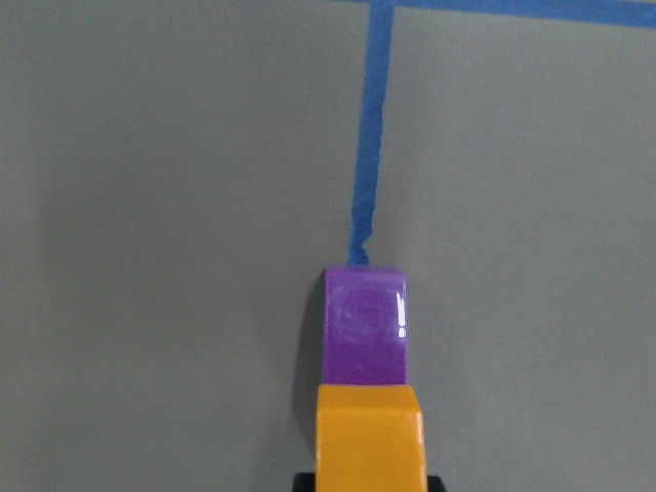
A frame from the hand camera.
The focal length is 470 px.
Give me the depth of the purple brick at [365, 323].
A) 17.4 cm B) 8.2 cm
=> A
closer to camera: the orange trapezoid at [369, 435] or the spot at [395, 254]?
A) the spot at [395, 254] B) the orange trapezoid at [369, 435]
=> B
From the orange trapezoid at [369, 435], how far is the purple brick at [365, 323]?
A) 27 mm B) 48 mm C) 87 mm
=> B
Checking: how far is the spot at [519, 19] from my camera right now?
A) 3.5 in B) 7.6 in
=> B
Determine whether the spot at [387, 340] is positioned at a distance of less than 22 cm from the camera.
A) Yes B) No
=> A
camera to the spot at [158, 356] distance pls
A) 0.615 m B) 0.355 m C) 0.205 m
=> C
